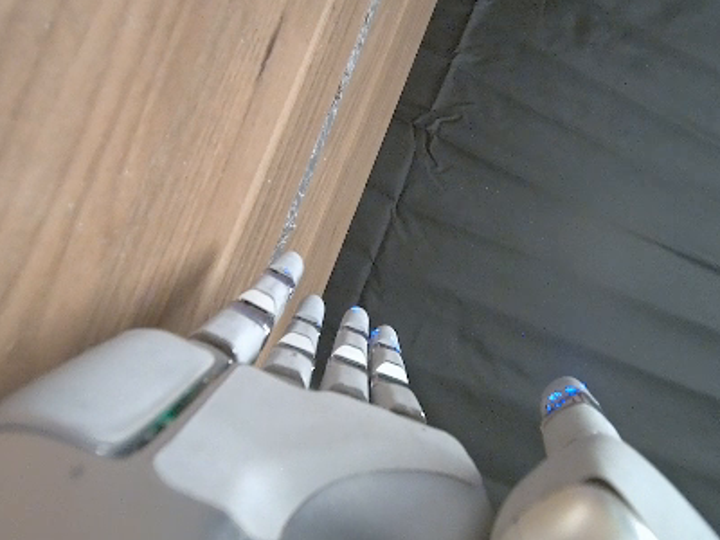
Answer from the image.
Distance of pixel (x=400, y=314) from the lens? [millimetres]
roughly 556 millimetres
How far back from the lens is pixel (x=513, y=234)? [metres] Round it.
roughly 0.57 metres
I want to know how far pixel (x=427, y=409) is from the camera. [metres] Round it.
roughly 0.54 metres
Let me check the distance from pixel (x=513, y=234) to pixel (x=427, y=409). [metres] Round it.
roughly 0.26 metres
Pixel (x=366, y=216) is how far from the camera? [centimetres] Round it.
roughly 57 centimetres
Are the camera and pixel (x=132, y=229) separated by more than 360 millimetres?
no
